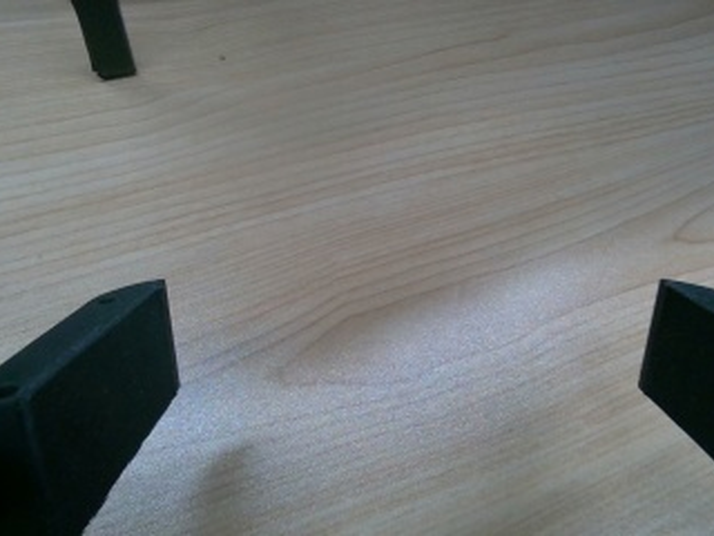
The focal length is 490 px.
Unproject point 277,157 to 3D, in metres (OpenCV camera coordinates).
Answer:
(-0.039, -0.054, 0.239)

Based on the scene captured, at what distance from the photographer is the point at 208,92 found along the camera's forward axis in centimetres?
26.5

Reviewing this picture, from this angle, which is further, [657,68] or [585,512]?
[657,68]

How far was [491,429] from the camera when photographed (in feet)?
0.537

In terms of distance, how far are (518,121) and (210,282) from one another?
18.8 cm

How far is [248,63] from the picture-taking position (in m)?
0.285

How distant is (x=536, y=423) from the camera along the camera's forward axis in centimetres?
16.6

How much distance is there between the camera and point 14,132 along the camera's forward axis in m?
0.237

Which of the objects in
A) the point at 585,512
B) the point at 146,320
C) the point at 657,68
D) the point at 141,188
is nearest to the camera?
the point at 146,320

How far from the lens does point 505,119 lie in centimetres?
27.0

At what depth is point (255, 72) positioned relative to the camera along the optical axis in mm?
279

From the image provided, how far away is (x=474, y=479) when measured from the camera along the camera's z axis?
153mm

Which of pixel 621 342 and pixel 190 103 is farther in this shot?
pixel 190 103

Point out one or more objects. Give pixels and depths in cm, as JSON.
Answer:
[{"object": "pale wood-grain table", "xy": [389, 168], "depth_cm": 23.9}]

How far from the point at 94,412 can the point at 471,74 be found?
28.5cm

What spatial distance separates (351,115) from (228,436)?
17.8 cm

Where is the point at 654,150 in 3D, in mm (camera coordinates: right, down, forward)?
(163, -64, 262)

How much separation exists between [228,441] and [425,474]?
2.50 inches
